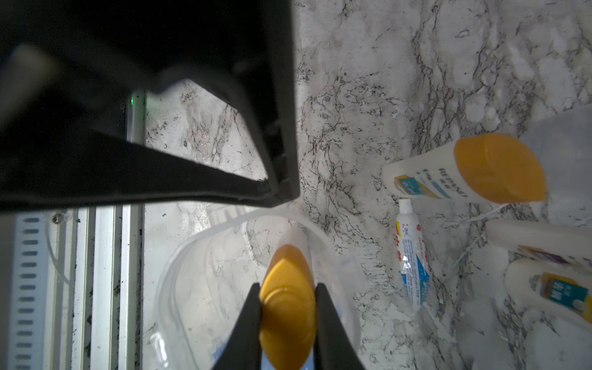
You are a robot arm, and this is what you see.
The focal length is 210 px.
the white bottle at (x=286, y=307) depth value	78mm
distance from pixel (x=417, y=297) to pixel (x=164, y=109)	319mm
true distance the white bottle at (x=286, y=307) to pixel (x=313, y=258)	146mm
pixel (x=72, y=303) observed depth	218mm
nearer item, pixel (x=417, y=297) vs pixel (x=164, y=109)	pixel (x=417, y=297)
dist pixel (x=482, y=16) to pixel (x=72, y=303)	539mm
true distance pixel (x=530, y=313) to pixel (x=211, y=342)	328mm
